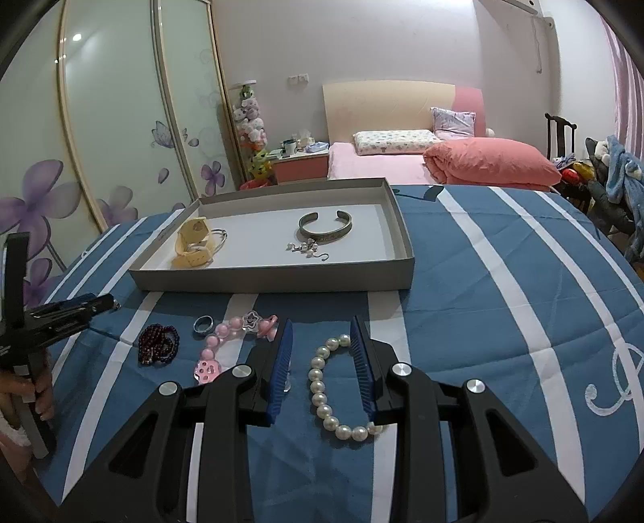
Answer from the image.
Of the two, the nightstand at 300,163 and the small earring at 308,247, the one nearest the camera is the small earring.
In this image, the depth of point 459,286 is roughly 20.5 centimetres.
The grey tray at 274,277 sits 21.5 centimetres from the camera.
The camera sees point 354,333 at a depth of 10.9 centimetres.
